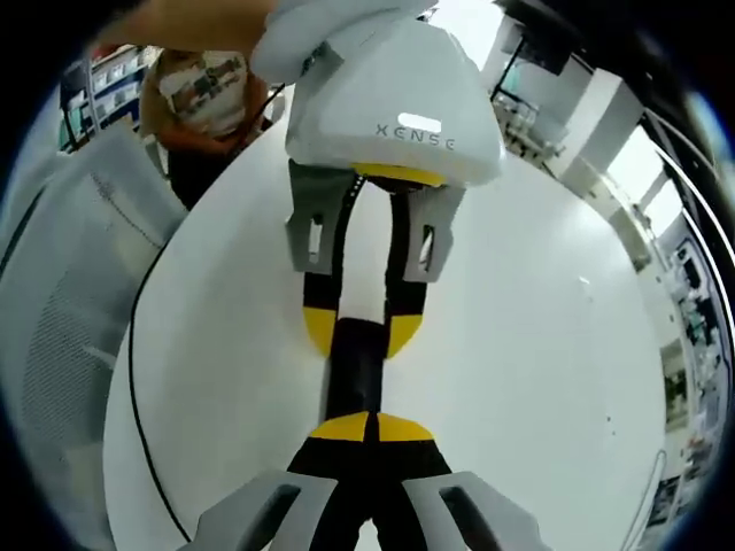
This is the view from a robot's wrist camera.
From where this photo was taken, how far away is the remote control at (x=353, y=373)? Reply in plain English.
The distance from the camera to the remote control at (x=353, y=373) comes out to 16.1 cm.
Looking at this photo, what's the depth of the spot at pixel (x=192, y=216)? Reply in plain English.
The z-distance from the camera to the spot at pixel (x=192, y=216) is 22.1 cm.
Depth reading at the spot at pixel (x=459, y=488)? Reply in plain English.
The range from the camera to the spot at pixel (x=459, y=488) is 4.6 cm.
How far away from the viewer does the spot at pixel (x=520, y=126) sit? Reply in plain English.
As far as I can tell, the spot at pixel (x=520, y=126) is 175.6 cm from the camera.
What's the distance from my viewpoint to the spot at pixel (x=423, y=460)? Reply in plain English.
Relative to the camera, the spot at pixel (x=423, y=460) sits at a depth of 6.3 cm.
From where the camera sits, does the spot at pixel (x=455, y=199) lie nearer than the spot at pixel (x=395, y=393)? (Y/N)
Y
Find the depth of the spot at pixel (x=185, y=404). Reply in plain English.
The image puts the spot at pixel (x=185, y=404) at a depth of 13.7 cm.
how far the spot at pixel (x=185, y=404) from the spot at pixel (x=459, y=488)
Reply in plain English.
Taking depth into account, the spot at pixel (x=185, y=404) and the spot at pixel (x=459, y=488) are 19.4 cm apart.
